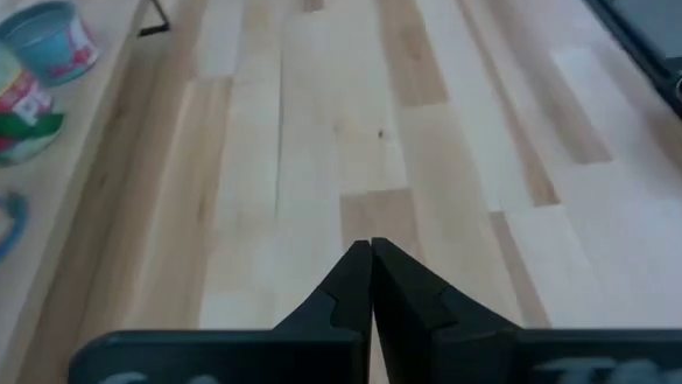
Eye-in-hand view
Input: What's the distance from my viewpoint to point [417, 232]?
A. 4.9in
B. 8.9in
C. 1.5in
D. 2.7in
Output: B
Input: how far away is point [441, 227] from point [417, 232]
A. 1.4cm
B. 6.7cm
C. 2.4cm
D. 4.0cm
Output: A
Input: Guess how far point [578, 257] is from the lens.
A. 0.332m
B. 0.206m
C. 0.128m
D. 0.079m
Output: B
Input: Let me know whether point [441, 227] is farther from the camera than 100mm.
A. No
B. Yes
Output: B
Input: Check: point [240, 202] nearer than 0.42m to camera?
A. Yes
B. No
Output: A
